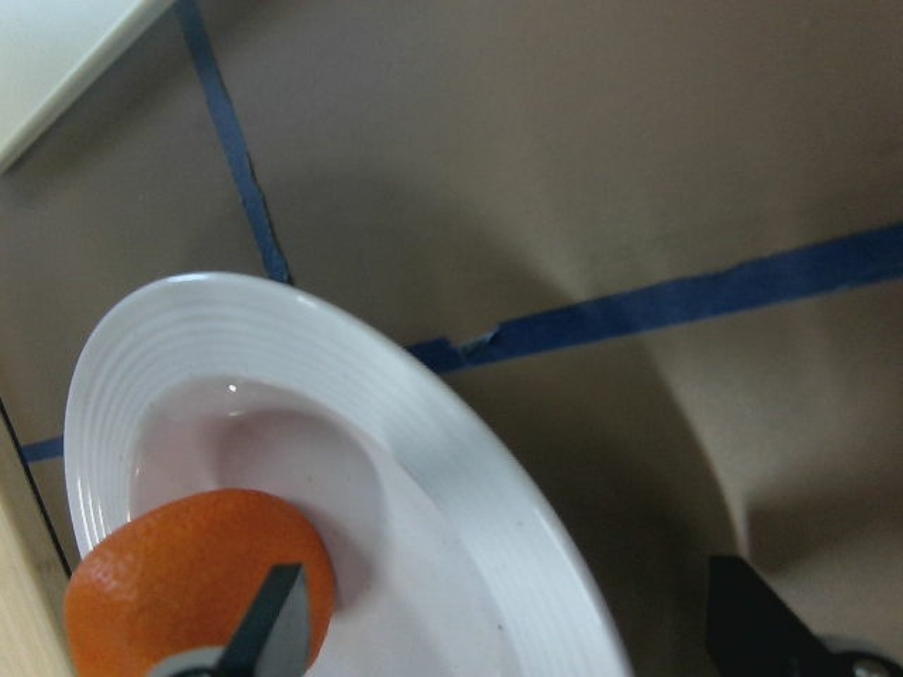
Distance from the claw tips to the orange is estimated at 84mm.
